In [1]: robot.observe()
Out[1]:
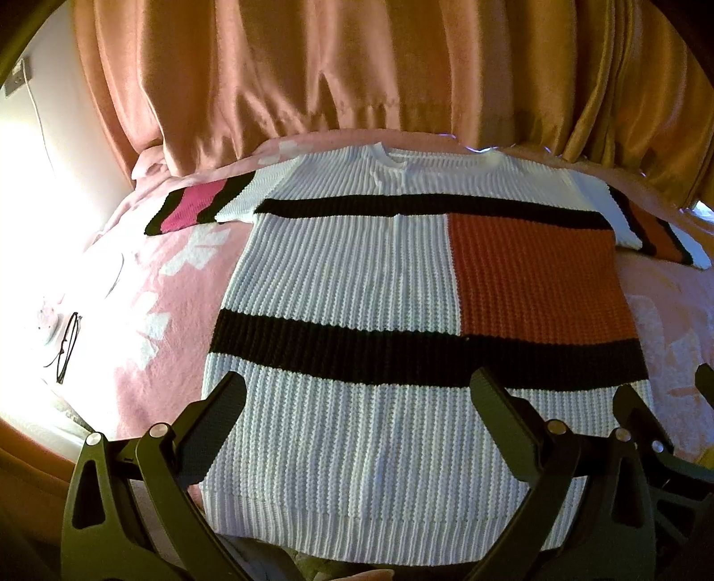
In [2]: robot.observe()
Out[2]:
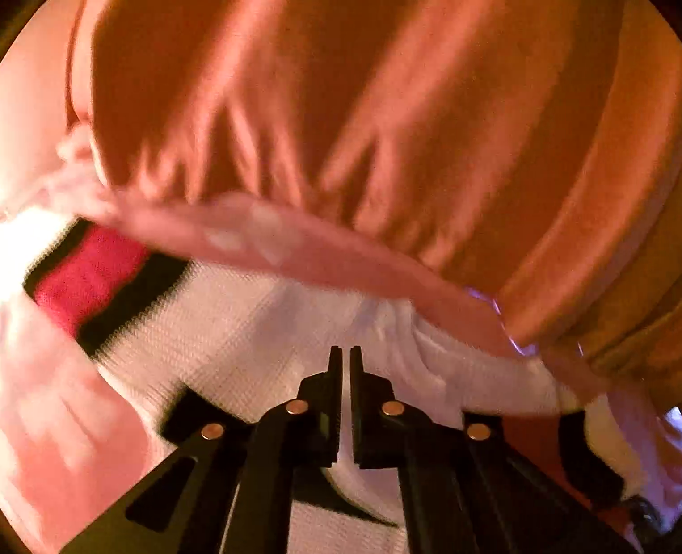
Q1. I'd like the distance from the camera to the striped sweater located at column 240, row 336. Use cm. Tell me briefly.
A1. 24.3 centimeters.

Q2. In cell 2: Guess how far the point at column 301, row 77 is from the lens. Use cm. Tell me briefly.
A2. Roughly 21.1 centimeters.

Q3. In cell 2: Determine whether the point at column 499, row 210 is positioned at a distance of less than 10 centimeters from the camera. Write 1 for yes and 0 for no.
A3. 0

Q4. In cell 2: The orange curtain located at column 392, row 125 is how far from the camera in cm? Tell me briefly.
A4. Depth: 24.1 centimeters.

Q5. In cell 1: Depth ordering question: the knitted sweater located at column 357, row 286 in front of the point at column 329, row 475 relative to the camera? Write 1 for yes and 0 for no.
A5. 0

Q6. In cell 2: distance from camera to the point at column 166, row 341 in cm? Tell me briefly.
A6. That's 22.1 centimeters.

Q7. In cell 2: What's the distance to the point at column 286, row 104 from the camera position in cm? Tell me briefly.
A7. I'd say 23.2 centimeters.

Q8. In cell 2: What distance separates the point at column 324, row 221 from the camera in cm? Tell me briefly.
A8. Roughly 34.8 centimeters from the viewpoint.

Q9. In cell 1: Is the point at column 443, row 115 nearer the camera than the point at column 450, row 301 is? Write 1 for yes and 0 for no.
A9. 0

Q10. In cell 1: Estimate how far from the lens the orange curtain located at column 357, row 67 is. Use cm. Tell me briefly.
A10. It's 38.2 centimeters away.

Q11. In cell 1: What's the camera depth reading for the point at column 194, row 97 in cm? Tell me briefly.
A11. Around 39.9 centimeters.

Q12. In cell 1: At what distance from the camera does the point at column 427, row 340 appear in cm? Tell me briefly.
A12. Roughly 21.4 centimeters from the viewpoint.

